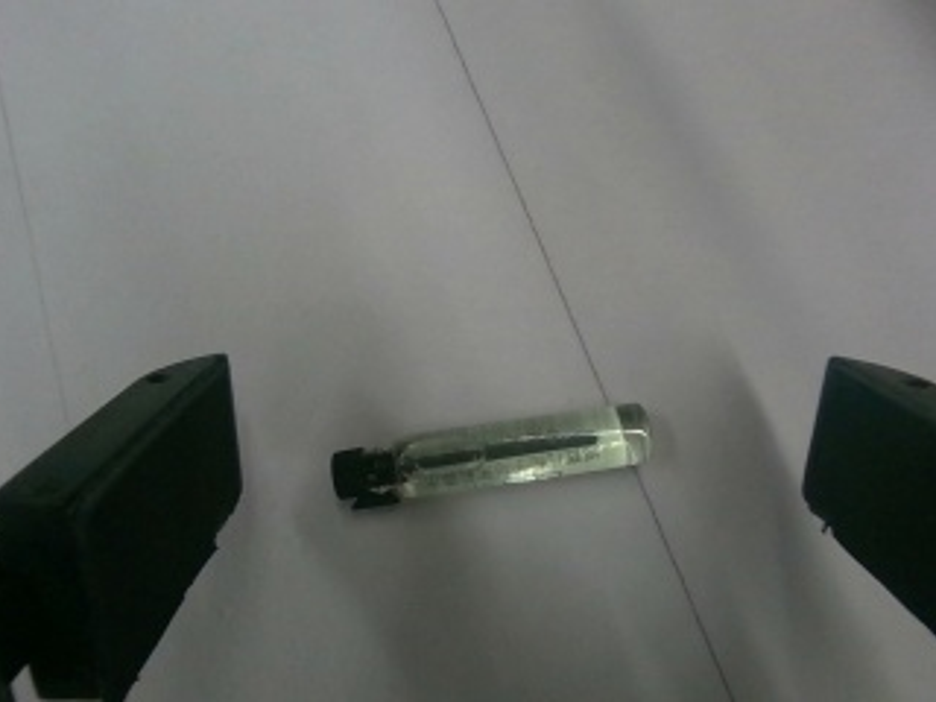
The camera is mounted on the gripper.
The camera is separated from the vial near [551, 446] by 10.5 centimetres.
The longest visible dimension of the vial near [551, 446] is 5.2 centimetres.
